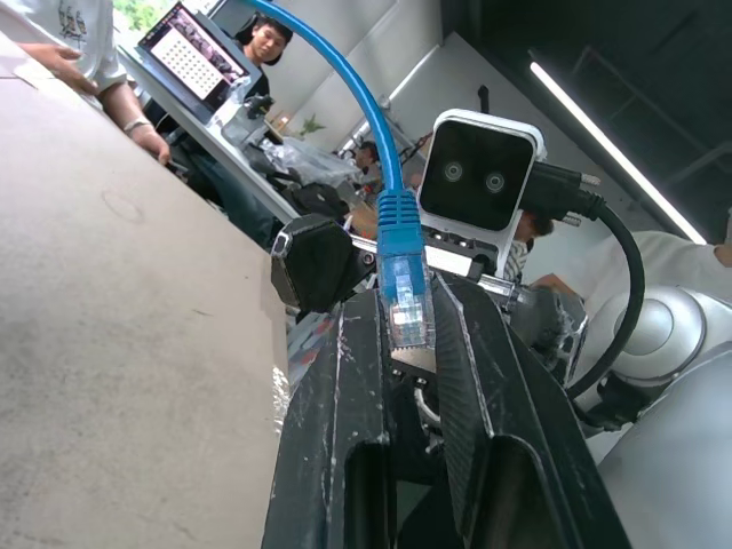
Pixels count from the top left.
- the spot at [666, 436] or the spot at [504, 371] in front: the spot at [504, 371]
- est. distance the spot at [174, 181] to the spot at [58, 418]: 53.0 centimeters
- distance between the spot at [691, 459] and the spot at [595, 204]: 14.3 centimeters
